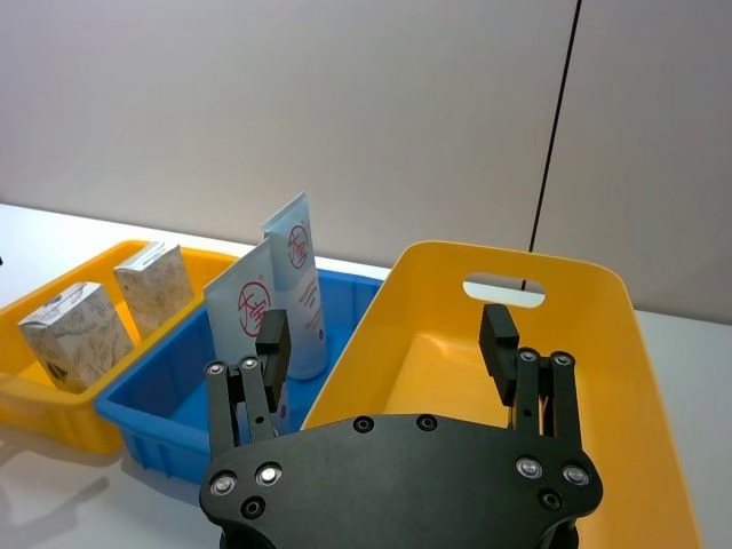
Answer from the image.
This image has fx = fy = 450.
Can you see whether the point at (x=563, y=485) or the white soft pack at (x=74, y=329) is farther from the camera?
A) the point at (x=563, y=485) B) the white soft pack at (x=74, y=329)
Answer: B)
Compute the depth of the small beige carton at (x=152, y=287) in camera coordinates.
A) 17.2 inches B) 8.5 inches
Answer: A)
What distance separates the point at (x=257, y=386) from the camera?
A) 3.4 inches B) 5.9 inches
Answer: B)
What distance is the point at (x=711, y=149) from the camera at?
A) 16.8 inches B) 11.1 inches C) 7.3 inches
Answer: A)
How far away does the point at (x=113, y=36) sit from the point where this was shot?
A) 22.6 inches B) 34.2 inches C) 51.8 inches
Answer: A)
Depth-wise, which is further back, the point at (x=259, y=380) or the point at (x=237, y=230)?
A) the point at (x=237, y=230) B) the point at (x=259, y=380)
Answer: A)
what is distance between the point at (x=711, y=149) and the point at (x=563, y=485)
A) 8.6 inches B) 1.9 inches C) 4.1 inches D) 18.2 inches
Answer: D)
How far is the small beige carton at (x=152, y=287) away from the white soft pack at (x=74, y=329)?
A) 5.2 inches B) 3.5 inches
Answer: B)
